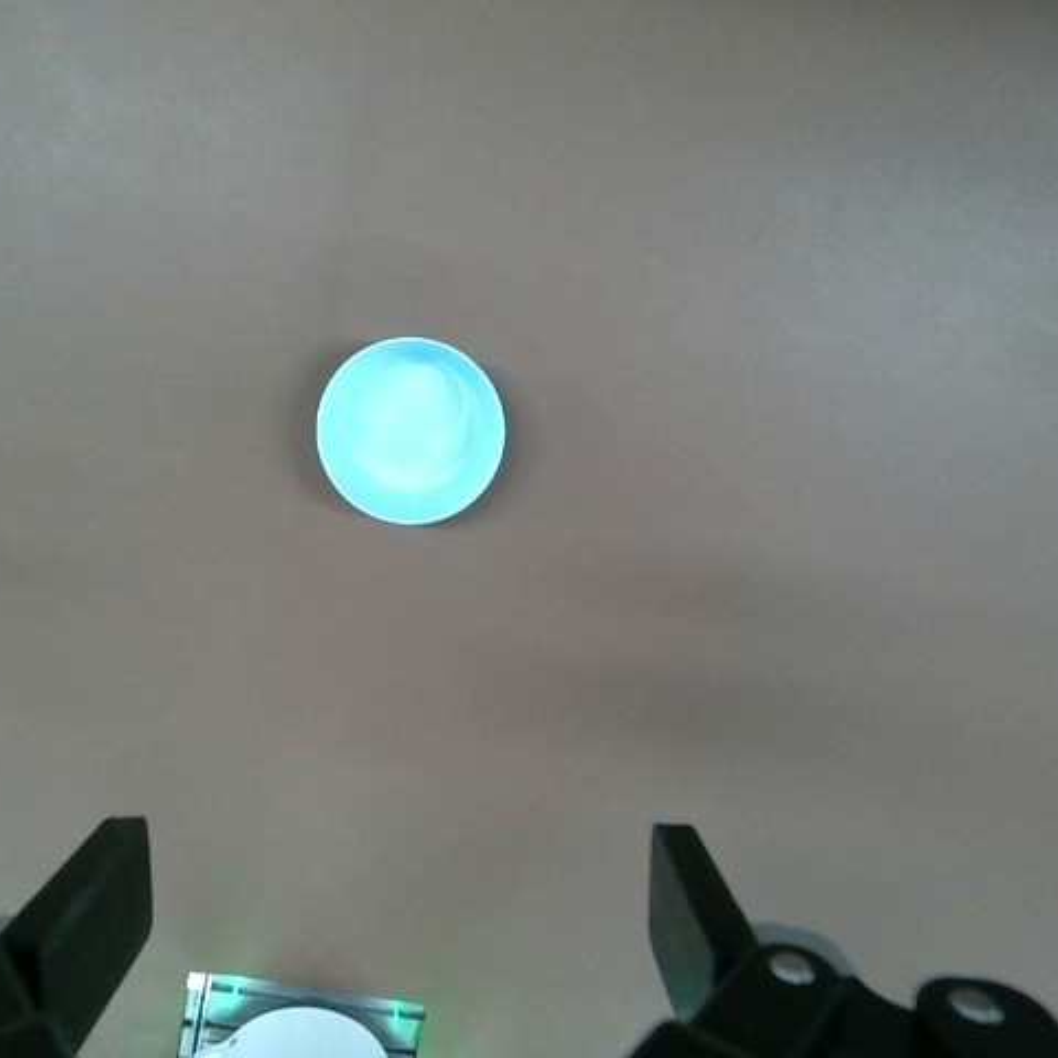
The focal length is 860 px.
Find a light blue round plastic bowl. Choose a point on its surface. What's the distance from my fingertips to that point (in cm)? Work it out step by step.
Where the fingertips would meet: at (407, 843), depth: about 16.4 cm
Light blue round plastic bowl: at (411, 428), depth: about 58.3 cm
Ahead = object depth - fingertip depth = 58.3 - 16.4 = 41.9 cm
Right of the fingertips: about -2.5 cm
Down from the fingertips: about -13.0 cm
Total distance = sqrt(ahead^2 + right^2 + down^2) = sqrt(41.9^2 + (-2.5)^2 + (-13.0)^2) = 43.9 cm
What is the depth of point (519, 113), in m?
0.538
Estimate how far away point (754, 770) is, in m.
0.658
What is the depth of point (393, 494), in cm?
58.1
